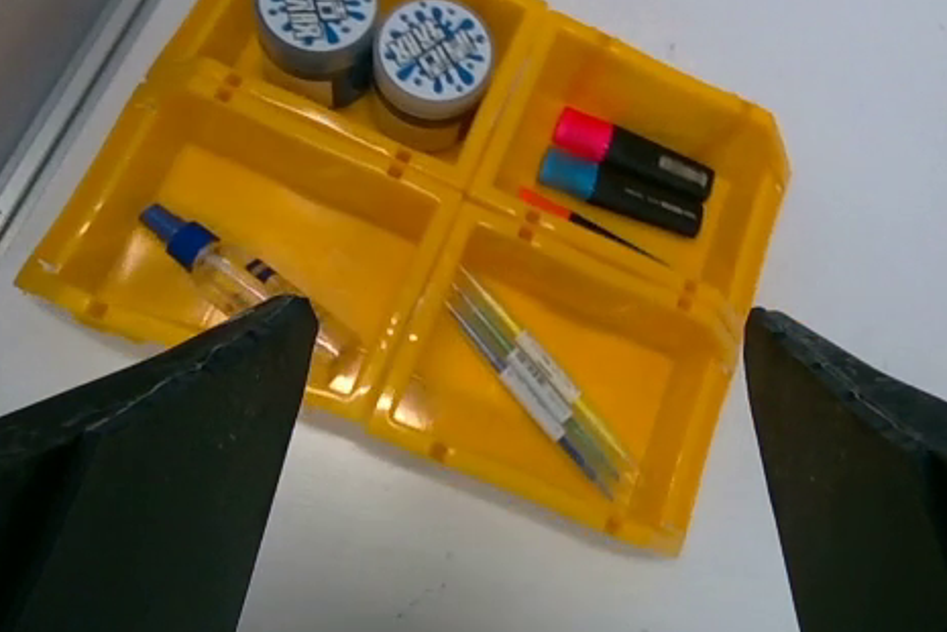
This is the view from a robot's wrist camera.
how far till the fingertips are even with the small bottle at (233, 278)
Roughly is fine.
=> 152 mm.
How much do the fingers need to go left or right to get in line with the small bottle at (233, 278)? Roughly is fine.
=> Left: 157 mm.
